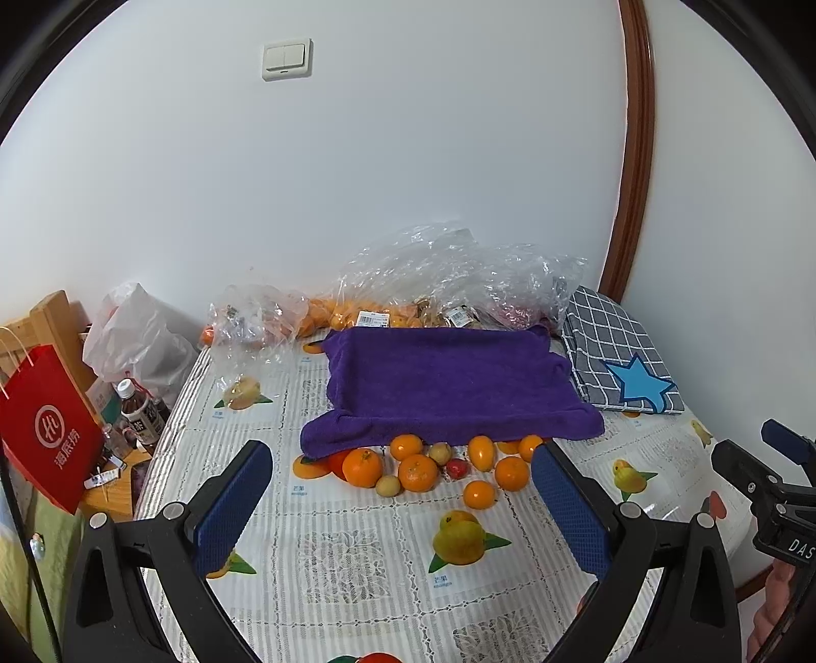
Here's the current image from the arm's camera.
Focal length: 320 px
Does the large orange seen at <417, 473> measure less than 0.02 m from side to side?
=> No.
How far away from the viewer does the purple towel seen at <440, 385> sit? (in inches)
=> 18 in.
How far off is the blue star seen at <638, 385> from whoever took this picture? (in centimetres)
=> 44 cm.
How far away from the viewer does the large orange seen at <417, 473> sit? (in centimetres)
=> 30 cm.
